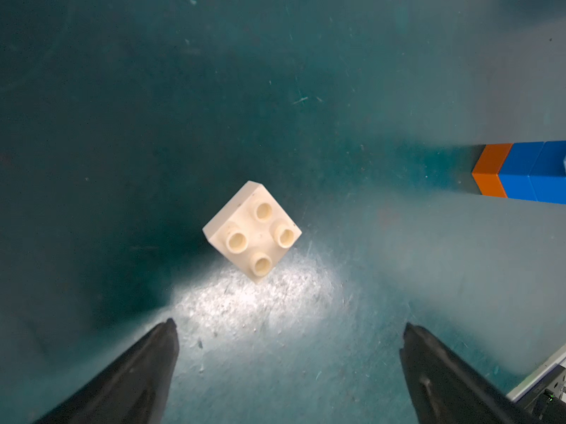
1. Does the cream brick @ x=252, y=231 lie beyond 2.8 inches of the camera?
Yep
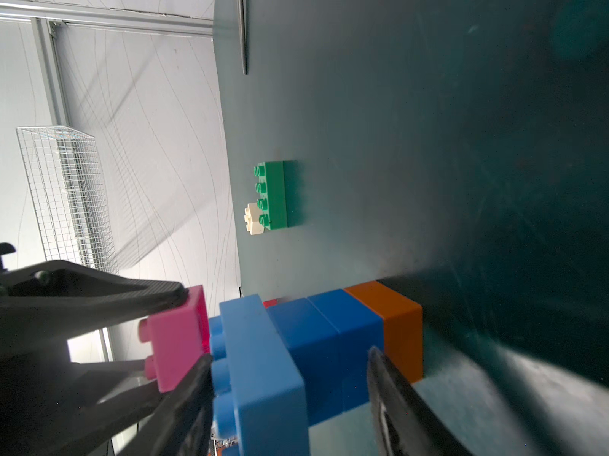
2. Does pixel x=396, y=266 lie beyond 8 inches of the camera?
Nope
